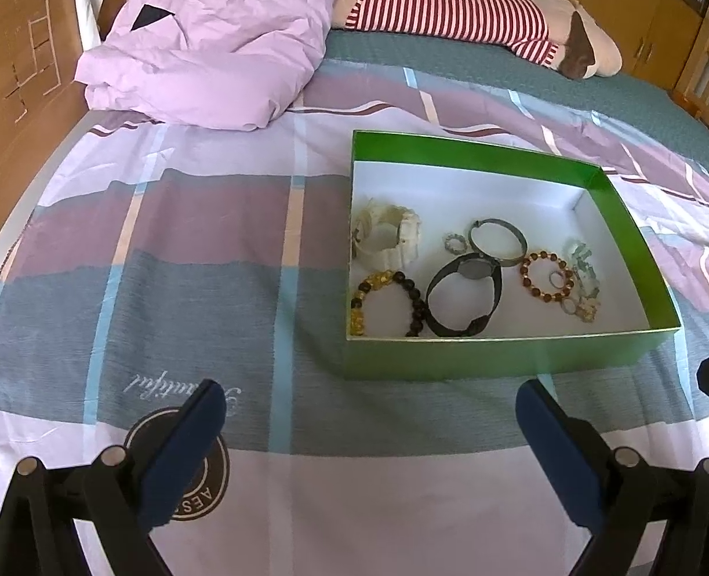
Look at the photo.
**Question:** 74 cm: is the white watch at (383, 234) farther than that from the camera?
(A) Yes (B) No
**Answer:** (B)

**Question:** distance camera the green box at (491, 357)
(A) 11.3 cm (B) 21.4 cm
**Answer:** (B)

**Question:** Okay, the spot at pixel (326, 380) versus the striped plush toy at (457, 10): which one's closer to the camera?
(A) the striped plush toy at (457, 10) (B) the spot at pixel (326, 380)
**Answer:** (B)

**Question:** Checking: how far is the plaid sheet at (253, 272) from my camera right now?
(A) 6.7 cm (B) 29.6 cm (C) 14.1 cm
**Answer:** (B)

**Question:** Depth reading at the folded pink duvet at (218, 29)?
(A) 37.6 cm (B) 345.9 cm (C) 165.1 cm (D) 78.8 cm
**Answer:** (A)

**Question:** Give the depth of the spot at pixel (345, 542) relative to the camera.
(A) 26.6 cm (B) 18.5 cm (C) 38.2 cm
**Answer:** (B)

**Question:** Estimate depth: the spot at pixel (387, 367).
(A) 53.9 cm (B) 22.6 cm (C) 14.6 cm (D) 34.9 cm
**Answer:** (B)

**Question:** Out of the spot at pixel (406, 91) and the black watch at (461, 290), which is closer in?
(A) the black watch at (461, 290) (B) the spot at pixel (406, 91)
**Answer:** (A)

